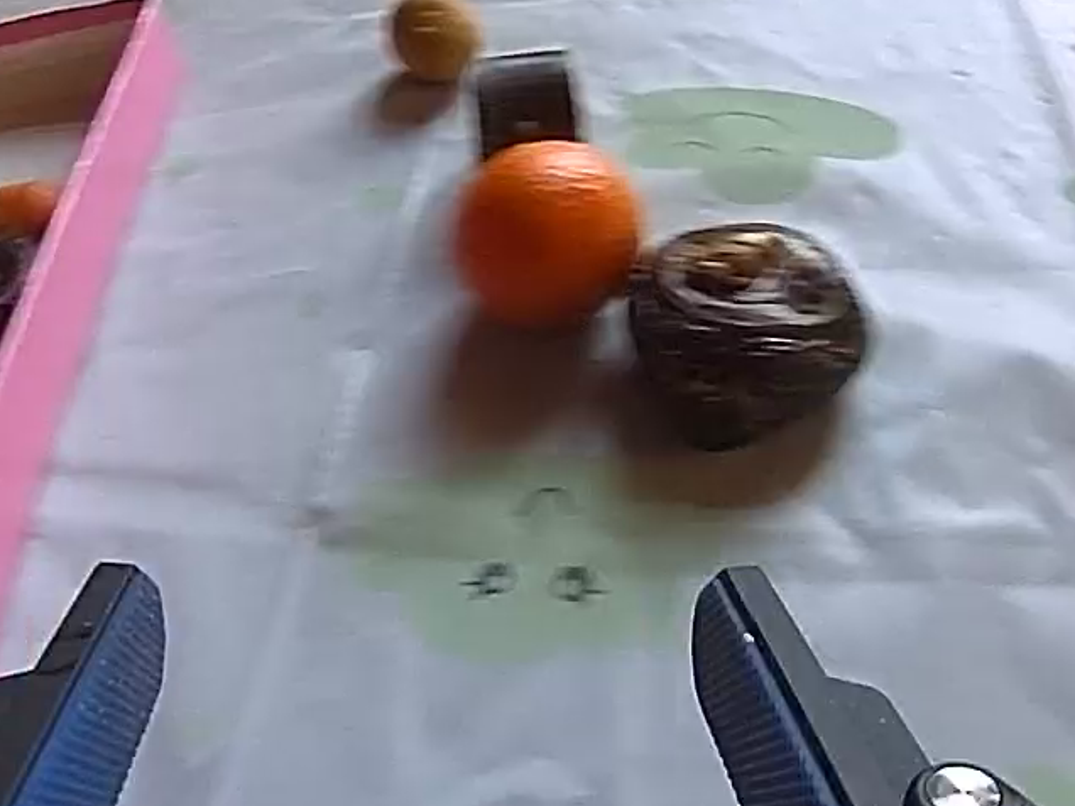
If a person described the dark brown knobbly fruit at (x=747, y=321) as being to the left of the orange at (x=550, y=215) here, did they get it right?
no
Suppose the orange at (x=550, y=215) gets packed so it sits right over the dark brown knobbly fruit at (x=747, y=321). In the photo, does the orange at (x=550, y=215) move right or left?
right
